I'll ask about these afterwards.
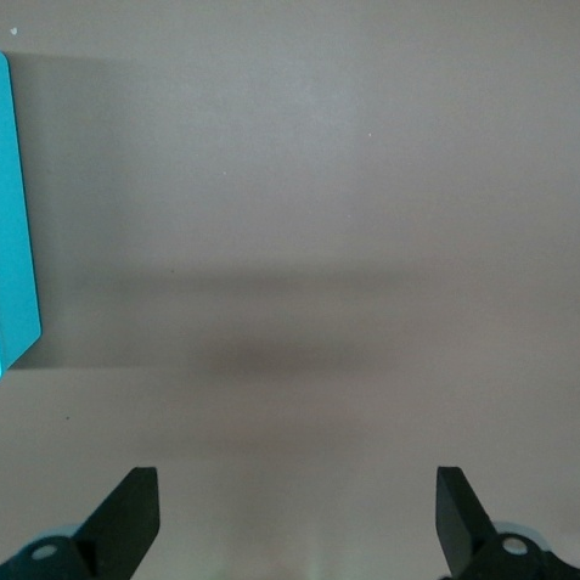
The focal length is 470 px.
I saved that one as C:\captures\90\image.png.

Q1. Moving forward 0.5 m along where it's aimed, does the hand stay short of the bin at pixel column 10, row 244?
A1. No.

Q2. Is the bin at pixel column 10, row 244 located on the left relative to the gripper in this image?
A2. Yes.

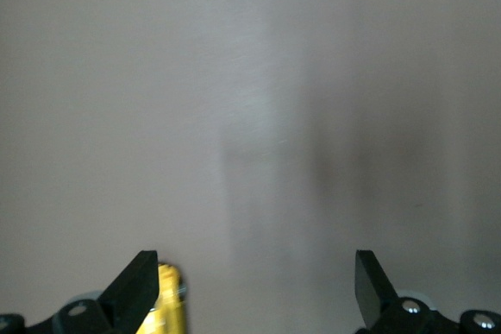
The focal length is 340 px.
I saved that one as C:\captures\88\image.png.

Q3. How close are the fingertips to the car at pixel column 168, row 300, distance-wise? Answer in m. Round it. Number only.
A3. 0.17

